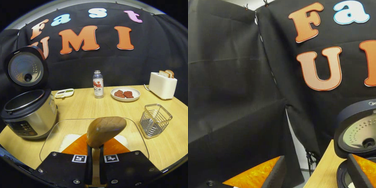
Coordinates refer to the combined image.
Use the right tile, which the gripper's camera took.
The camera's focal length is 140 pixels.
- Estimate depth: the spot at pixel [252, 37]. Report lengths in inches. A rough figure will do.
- The z-distance from the camera to the spot at pixel [252, 37] is 41 inches.
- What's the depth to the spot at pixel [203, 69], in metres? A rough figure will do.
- The estimated depth of the spot at pixel [203, 69] from the camera is 0.63 metres.
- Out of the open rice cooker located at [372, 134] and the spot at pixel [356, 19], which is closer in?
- Of the open rice cooker located at [372, 134] and the spot at pixel [356, 19], the camera is closer to the open rice cooker located at [372, 134].
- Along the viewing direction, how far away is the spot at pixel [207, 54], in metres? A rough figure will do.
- The z-distance from the camera to the spot at pixel [207, 54] is 0.66 metres.
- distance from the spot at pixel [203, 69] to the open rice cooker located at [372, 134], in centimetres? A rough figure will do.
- The spot at pixel [203, 69] and the open rice cooker located at [372, 134] sit about 82 centimetres from each other.
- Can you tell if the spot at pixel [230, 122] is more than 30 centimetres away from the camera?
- Yes
